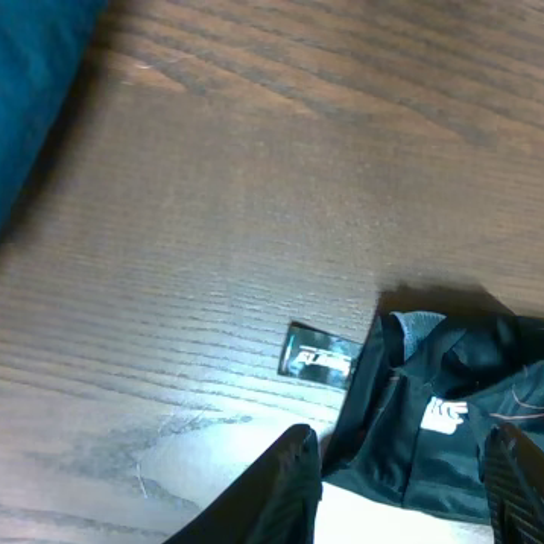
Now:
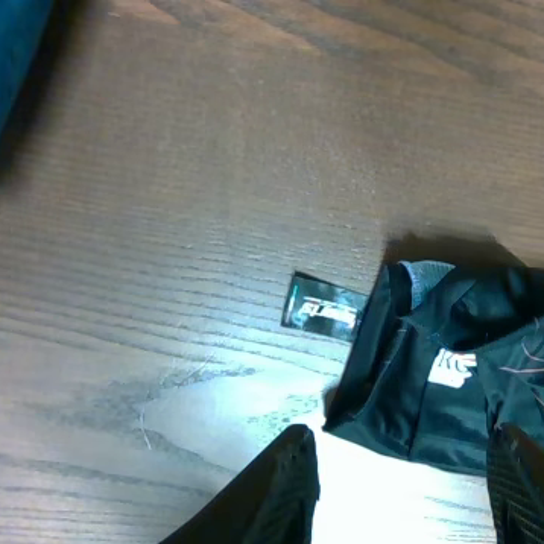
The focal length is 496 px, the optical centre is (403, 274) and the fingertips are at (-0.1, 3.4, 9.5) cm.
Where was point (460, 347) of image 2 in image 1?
[451, 396]
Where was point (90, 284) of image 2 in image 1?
[93, 334]
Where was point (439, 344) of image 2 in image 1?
[431, 392]
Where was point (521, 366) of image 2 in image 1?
[512, 413]
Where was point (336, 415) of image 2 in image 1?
[331, 462]
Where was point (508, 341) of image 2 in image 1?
[498, 388]
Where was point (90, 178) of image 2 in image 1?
[97, 233]
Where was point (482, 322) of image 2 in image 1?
[472, 371]
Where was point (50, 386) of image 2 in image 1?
[50, 435]
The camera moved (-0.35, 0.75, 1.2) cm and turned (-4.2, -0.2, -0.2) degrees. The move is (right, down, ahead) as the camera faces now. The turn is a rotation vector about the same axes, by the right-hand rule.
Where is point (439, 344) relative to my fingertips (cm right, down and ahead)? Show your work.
In image 1: (431, 392)
Lens distortion: small
Corrected for the turn = (431, 392) rotated by (4.2, 0.2, 0.2) degrees = (432, 354)
Parallax in y = 354 − 344 = 10 px
Pixels from centre = 354 − 274 = 80 px
Depth = (focal length × move down − pixels from centre × move ahead) / parallax = (496 × 0.75 − 80 × 1.2) / 10 = (372 − 96) / 10 = 276 / 10 = 27.6 cm
Right of the camera = (x − centre x) × depth / focal length = (439 − 403) × 27.6 / 496 = 2.0 cm
Down from the camera = (y − centre y) × depth / focal length = (344 − 274) × 27.6 / 496 = 3.9 cm
Offset = (right, down, depth) − fingertips = (2.0, 3.9, 27.6) − (-0.1, 3.4, 9.5) = (2.1, 0.5, 18.1) cm
Between the fingers? no
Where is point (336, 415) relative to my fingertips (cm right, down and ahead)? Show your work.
In image 1: (331, 462)
Lens distortion: small
Corrected for the turn = (331, 462) rotated by (4.2, 0.2, 0.2) degrees = (334, 421)
Parallax in y = 421 − 415 = 6 px, too small to triangulate
Depth ≈ 29.2 cm
Right of the camera = (x − centre x) × depth / focal length = (336 − 403) × 29.2 / 496 = -3.9 cm
Down from the camera = (y − centre y) × depth / focal length = (415 − 274) × 29.2 / 496 = 8.3 cm
Offset = (right, down, depth) − fingertips = (-3.9, 8.3, 29.2) − (-0.1, 3.4, 9.5) = (-3.8, 4.9, 19.7) cm
Between the fingers? no
